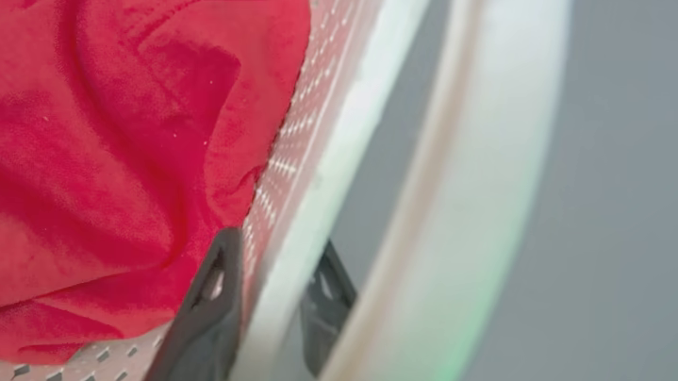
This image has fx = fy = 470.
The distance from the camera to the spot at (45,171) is 15 centimeters.
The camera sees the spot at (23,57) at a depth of 15 centimeters.
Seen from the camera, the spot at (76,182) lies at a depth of 16 centimeters.
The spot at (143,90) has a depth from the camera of 17 centimeters.
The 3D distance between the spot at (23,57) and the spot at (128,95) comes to 4 centimeters.
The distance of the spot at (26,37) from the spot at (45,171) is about 5 centimeters.
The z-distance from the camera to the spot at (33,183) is 15 centimeters.
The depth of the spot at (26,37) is 15 centimeters.
